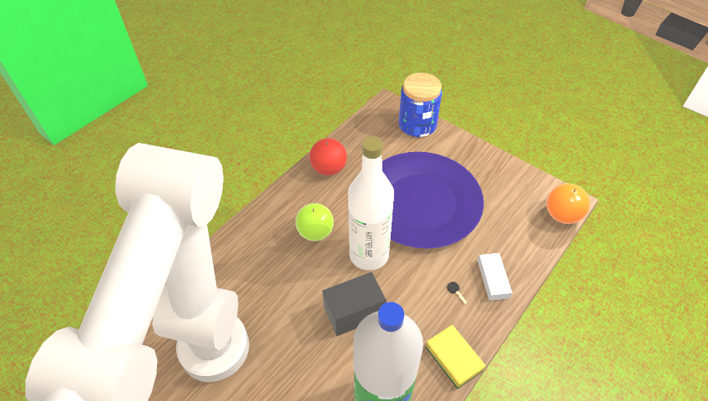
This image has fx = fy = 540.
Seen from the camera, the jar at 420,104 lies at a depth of 114.8cm.
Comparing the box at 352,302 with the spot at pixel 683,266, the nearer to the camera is the box at 352,302.
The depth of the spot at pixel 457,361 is 88.3cm.
